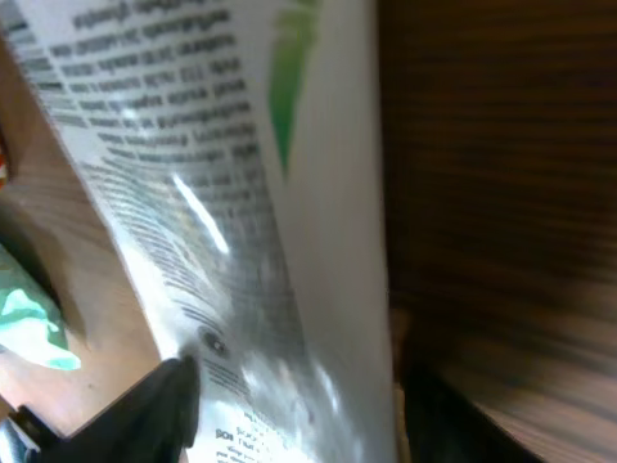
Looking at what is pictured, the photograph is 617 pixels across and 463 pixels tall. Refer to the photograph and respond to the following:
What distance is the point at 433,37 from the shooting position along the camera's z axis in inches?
2.52

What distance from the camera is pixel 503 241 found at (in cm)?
7.2

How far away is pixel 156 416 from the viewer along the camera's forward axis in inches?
2.85

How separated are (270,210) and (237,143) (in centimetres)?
1.4

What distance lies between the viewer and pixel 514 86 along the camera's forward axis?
61 mm

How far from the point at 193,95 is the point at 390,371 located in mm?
71

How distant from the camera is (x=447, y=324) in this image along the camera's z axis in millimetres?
86

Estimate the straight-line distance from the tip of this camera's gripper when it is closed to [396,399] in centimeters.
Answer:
2.7

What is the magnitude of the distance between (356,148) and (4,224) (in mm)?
244

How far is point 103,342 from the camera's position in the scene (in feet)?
0.73

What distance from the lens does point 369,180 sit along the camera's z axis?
0.259 feet

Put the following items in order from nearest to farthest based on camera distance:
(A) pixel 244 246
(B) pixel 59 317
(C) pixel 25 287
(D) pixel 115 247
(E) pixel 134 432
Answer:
(E) pixel 134 432, (A) pixel 244 246, (D) pixel 115 247, (C) pixel 25 287, (B) pixel 59 317

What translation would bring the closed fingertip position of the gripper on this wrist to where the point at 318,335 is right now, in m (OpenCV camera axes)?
(0.006, -0.012, -0.006)

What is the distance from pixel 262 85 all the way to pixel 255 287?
4.2 centimetres

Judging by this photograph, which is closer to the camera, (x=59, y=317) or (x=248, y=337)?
(x=248, y=337)

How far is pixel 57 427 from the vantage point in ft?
1.48

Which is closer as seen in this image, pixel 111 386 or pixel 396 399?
pixel 396 399

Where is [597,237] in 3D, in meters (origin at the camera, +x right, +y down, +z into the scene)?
(0.043, 0.001, 0.064)

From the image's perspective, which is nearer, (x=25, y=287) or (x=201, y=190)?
(x=201, y=190)

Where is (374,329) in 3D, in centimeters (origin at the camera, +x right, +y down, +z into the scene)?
(1.4, 2.1, 8.9)

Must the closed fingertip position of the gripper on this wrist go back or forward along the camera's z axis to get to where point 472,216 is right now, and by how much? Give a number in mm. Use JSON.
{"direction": "back", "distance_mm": 22}

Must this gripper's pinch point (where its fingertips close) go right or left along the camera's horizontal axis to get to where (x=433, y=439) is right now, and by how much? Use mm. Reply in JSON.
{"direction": "right", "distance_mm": 26}

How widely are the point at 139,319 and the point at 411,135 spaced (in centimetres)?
15.1

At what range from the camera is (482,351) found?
85mm

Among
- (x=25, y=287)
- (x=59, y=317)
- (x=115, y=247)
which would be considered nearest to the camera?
(x=115, y=247)

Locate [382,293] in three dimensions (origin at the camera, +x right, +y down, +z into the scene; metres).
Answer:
(0.016, 0.013, 0.089)

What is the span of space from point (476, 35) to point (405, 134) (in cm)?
1.9
